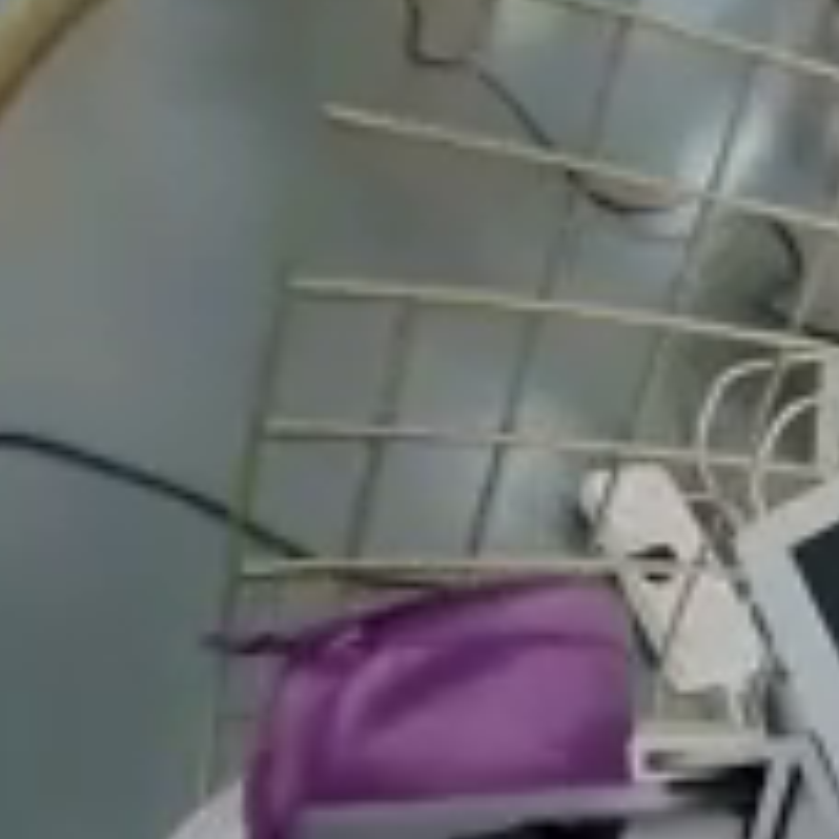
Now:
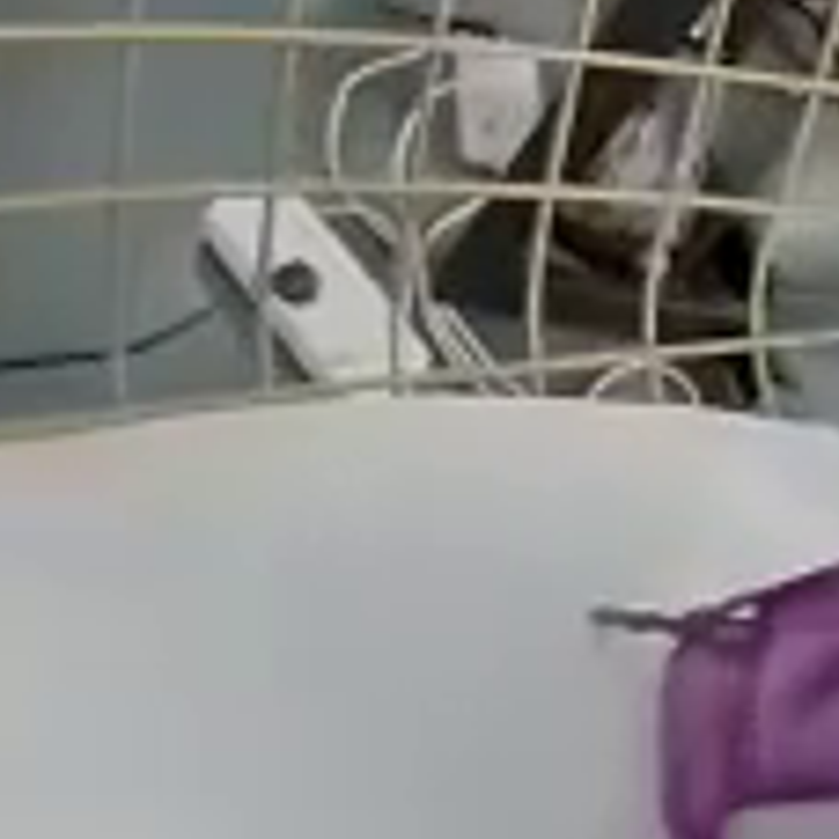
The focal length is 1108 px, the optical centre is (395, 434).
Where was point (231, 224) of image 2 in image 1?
[600, 490]
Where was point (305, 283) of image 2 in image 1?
[665, 564]
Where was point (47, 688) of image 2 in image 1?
out of view
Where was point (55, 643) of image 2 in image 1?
out of view
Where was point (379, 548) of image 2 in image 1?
out of view
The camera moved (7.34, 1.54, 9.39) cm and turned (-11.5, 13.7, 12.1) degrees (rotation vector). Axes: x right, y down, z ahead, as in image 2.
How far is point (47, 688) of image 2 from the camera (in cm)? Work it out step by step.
Match in image 1: out of view, so can't triangulate
Depth by eye ≈ 21.1 cm
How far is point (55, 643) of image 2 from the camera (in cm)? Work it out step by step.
Match in image 1: out of view, so can't triangulate
Depth by eye ≈ 21.7 cm
